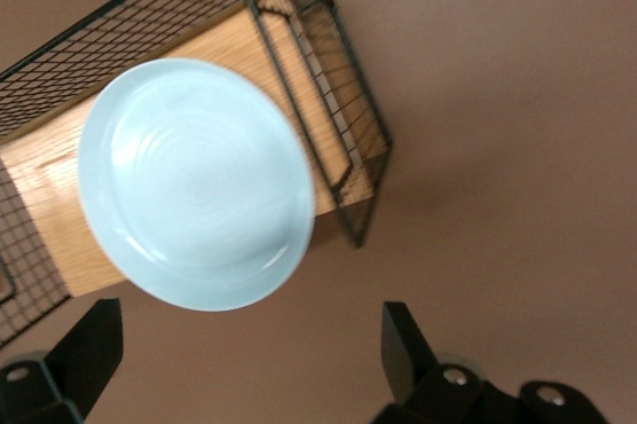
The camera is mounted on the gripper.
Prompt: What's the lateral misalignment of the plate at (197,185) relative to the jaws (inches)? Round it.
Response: 2 in left

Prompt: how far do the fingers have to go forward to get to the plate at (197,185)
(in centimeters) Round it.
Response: About 15 cm

